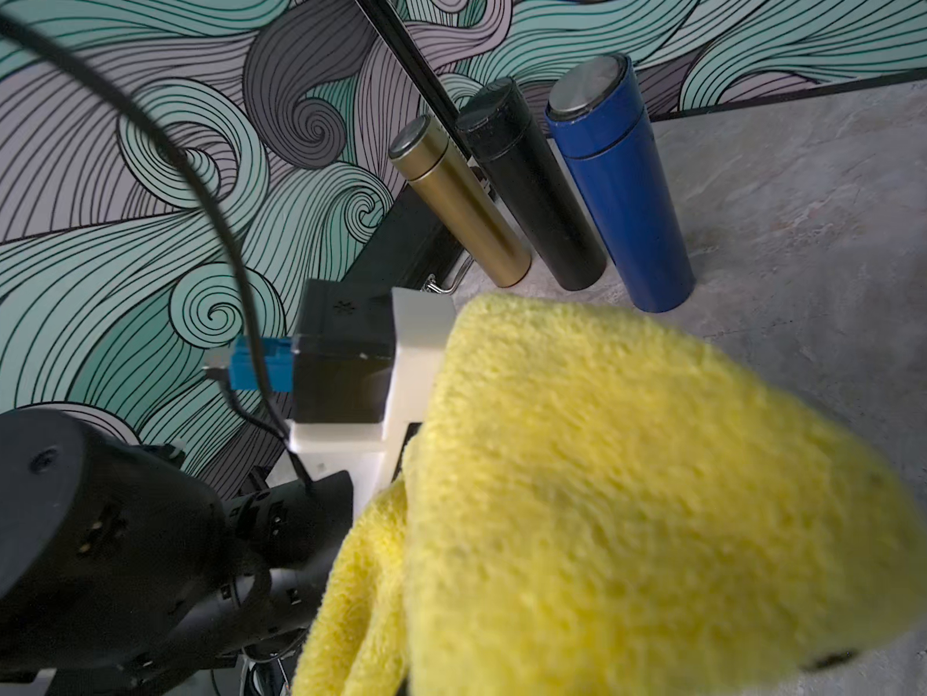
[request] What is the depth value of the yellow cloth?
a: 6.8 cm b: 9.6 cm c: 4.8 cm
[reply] c
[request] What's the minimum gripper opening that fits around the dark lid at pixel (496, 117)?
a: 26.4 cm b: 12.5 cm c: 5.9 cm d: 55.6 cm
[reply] c
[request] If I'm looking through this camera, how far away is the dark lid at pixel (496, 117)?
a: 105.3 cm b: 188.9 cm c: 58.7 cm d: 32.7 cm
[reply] d
